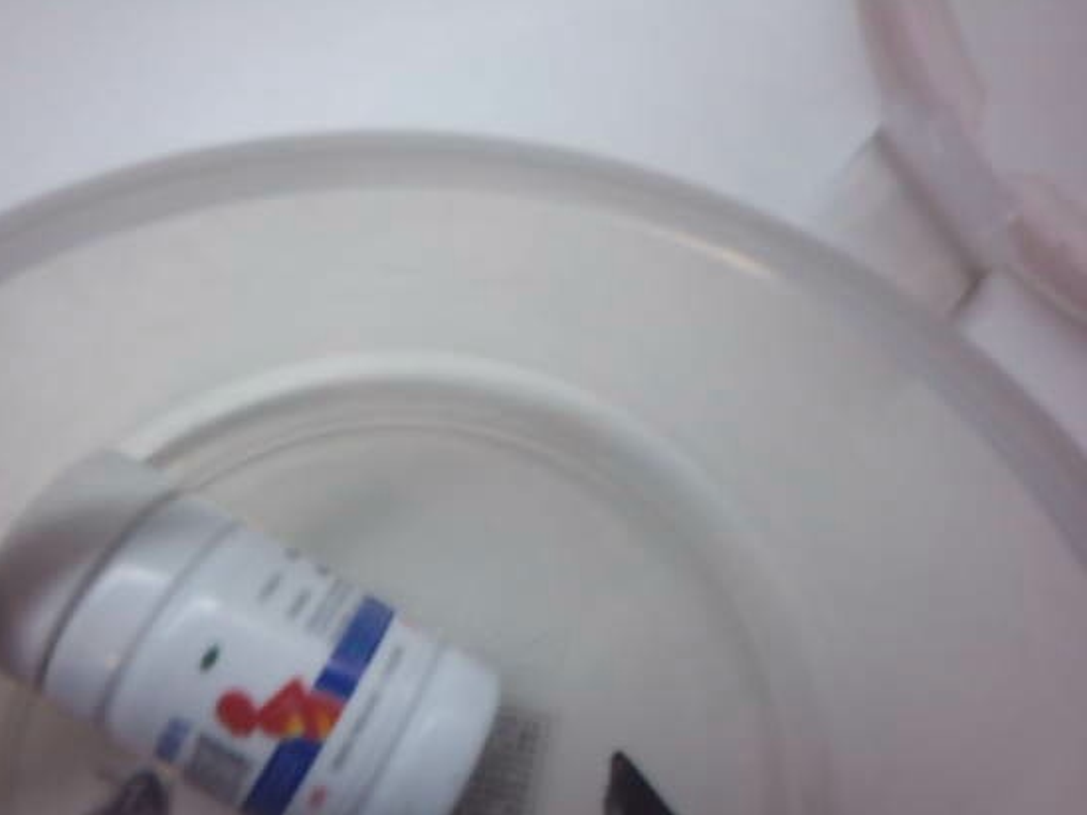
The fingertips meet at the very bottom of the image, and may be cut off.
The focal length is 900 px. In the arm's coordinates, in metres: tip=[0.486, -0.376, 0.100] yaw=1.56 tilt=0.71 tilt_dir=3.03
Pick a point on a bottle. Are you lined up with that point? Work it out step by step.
Bottle: pixel (173, 626)
Going straight down, the gripper lands at: (382, 778)
Gap right in the image ~ -0.025 m
Gap up in the image ~ 0.017 m
Image right, in the arm's axes = (cos(yaw), sin(yaw)) = (cos(1.56), sin(1.56)) = (0.011, 1.000)
Image up, in the arm's axes = (-sin(yaw), cos(yaw)) = (-1.000, 0.011)
Move = gap right * image right + gap up * image up = -0.025 * (0.011, 1.000) + 0.017 * (-1.000, 0.011) = (-0.017, -0.025) m
New position = tip + move = (0.486, -0.376) + (-0.017, -0.025) = (0.469, -0.401) m
Length of the move = sqrt((-0.017)**2 + (-0.025)**2) = 0.030 m
Lined up (within 0.02 m)? 0.030 >= 0.02, so no
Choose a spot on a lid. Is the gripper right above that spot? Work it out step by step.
Lid: pixel (50, 554)
Going straight down, the gripper lands at: (382, 778)
Gap right in the image ~ -0.040 m
Gap up in the image ~ 0.026 m
Image right, in the arm's axes = (cos(yaw), sin(yaw)) = (cos(1.56), sin(1.56)) = (0.011, 1.000)
Image up, in the arm's axes = (-sin(yaw), cos(yaw)) = (-1.000, 0.011)
Move = gap right * image right + gap up * image up = -0.040 * (0.011, 1.000) + 0.026 * (-1.000, 0.011) = (-0.026, -0.040) m
New position = tip + move = (0.486, -0.376) + (-0.026, -0.040) = (0.460, -0.416) m
Length of the move = sqrt((-0.026)**2 + (-0.040)**2) = 0.048 m
Lined up (within 0.02 m)? 0.048 >= 0.02, so no
